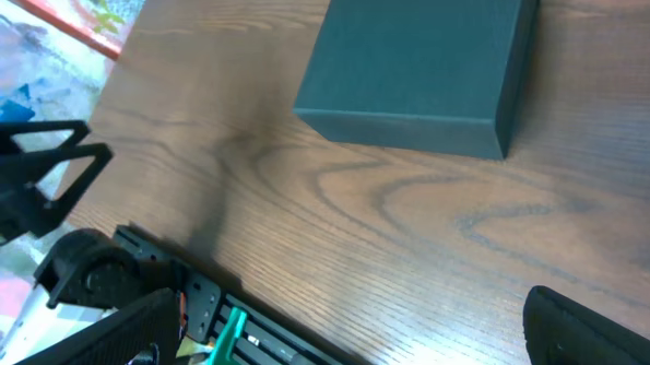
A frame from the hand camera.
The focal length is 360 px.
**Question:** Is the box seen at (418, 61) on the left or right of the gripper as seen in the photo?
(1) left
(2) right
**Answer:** (2) right

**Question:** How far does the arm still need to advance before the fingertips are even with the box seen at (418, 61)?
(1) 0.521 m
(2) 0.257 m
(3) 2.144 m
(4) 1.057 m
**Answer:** (2) 0.257 m

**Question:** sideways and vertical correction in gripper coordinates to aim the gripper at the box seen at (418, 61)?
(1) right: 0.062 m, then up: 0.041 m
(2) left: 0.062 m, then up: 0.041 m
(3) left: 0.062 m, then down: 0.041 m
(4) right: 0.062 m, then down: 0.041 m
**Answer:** (1) right: 0.062 m, then up: 0.041 m

